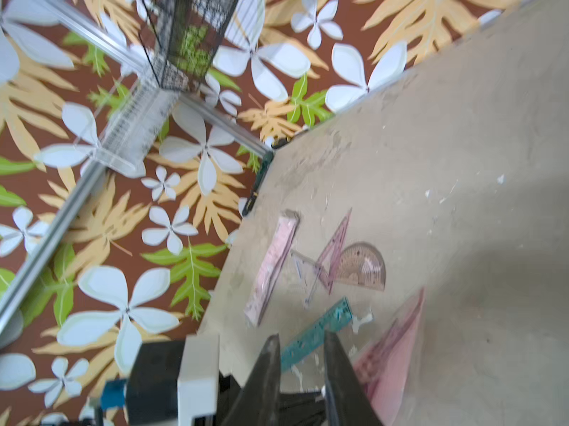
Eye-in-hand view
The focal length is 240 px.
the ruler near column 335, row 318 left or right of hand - Right.
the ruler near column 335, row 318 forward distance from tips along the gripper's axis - 16.7 cm.
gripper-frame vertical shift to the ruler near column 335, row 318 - Down by 17.6 cm.
